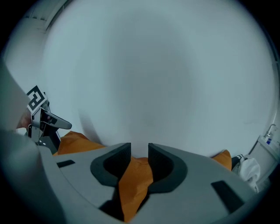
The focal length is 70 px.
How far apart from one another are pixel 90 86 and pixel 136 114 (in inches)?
8.03

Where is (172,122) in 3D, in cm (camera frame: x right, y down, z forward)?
(9.8, 2.9, 18.1)

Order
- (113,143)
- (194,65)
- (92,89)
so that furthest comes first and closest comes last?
(113,143) > (92,89) > (194,65)

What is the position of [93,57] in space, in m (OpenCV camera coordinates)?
(-0.168, -0.206, 0.173)

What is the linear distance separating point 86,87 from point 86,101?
59mm

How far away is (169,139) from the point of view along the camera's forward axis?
0.197m

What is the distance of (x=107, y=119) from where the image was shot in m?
0.228

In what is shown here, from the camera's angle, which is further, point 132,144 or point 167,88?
point 132,144

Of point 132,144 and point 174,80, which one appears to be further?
point 132,144

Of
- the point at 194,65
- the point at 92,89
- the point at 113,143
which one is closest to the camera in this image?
the point at 194,65

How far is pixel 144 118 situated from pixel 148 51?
192mm

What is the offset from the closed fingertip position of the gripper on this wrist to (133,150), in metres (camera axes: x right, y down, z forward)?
(-0.017, 0.098, 0.135)

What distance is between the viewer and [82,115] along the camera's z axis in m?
0.257

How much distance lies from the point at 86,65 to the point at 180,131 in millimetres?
414

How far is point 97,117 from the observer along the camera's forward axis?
23.7 cm

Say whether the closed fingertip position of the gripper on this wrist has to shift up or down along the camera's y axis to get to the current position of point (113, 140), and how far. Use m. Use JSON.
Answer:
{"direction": "down", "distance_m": 0.062}

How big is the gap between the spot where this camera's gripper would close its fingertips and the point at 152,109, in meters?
0.108

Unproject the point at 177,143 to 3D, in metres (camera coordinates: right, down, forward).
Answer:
(0.129, 0.104, 0.195)

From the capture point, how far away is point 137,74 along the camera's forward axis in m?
0.167

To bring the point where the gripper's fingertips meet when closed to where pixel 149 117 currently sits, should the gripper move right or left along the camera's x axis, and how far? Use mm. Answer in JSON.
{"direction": "right", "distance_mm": 38}

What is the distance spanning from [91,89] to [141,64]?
197 millimetres

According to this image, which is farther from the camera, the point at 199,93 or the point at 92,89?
the point at 92,89

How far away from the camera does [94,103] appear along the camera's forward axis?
0.222 m

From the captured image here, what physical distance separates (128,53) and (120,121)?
0.704 feet

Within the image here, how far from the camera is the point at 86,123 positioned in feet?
0.863

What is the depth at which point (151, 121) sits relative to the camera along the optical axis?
19.4 cm

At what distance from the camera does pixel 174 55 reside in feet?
0.427
